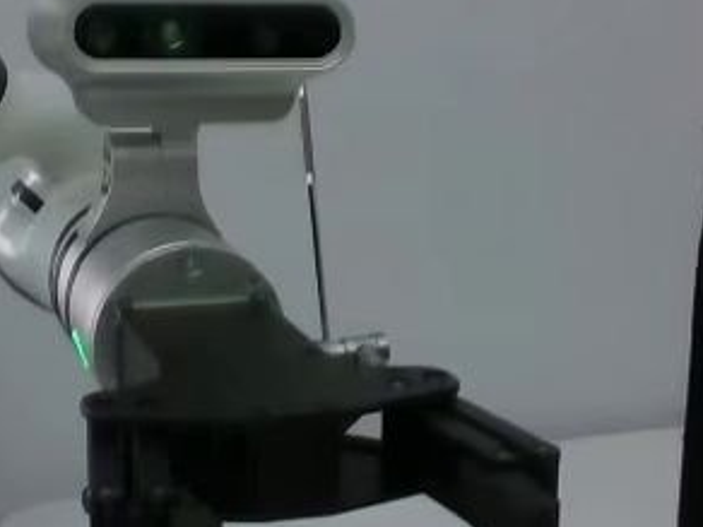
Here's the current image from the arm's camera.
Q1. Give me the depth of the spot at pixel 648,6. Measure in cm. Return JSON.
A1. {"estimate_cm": 84.3}

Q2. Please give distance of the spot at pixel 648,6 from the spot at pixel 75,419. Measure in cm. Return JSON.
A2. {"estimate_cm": 40.2}

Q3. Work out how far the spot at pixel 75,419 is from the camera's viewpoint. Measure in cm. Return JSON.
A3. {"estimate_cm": 81.9}

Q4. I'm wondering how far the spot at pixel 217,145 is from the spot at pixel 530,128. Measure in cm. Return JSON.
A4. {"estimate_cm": 18.0}

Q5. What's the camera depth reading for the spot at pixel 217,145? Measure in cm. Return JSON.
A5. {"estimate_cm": 81.4}

